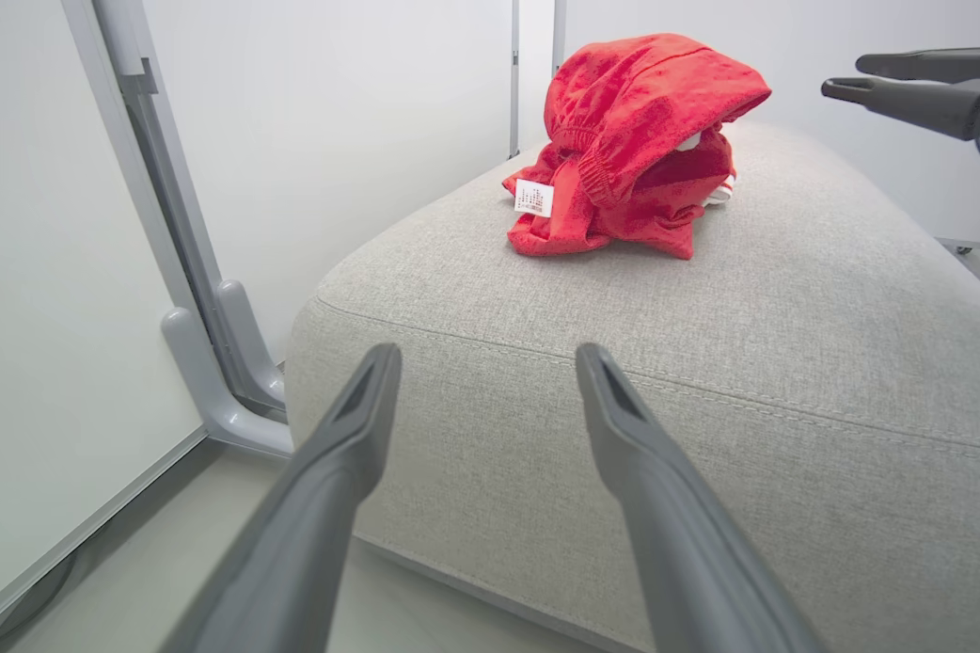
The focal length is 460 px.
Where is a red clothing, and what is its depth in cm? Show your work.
Pixel: (634, 141)
Edge pixels: (587, 250), (688, 38)
Size in the image = sqrt((688 - 587)**2 + (250 - 38)**2) = 235 px
Actual size ~ 15.1 cm
Distance from the camera = focal length * actual size / size in the image = 460 * 15.1 / 235 = 29.6 cm
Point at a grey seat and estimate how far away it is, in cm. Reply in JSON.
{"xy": [794, 310], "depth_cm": 27.6}
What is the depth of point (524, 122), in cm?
144.7
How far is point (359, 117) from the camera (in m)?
0.774
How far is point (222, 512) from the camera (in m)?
0.569
